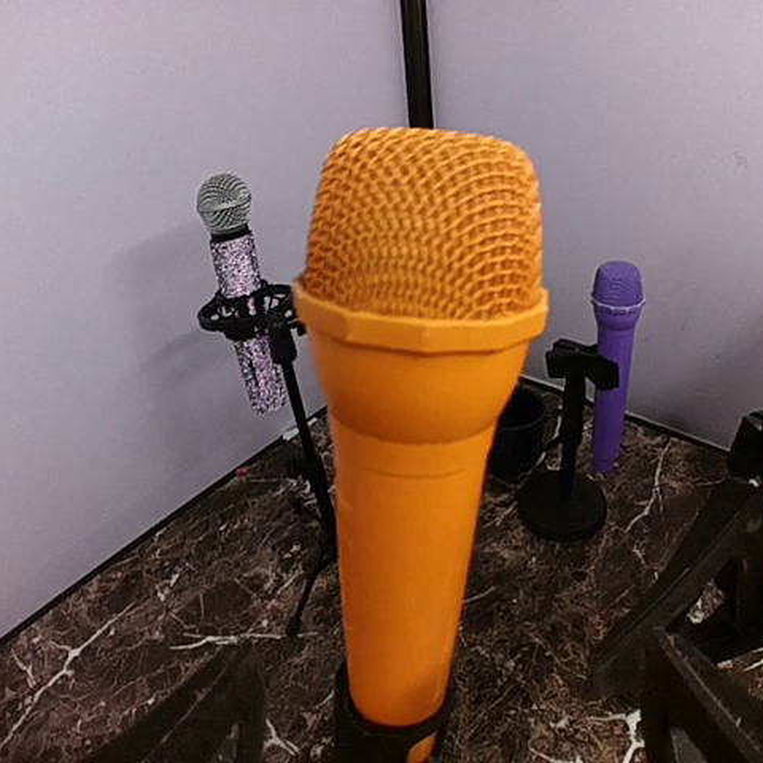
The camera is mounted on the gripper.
**From the camera's view, to sweep the microphone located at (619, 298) away from the gripper, do you sweep to the left?
[1] yes
[2] no**
[2] no

**To tow the microphone closer to the centre of the photo, which side of it should the rope be tied to, right or left?
[1] left
[2] right**
[1] left

